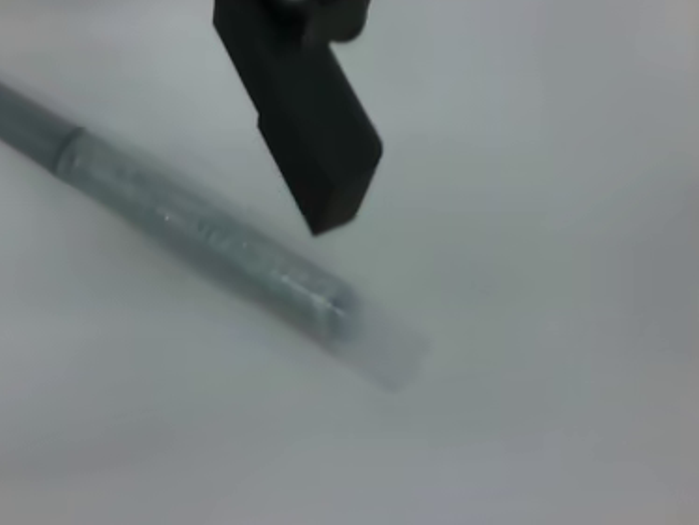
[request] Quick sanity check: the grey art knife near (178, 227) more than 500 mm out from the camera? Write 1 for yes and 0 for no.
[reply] 0
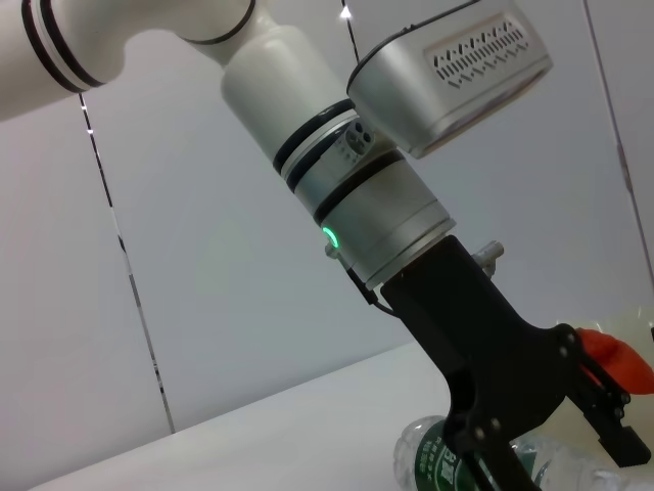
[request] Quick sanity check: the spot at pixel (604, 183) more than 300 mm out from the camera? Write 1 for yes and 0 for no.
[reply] 1
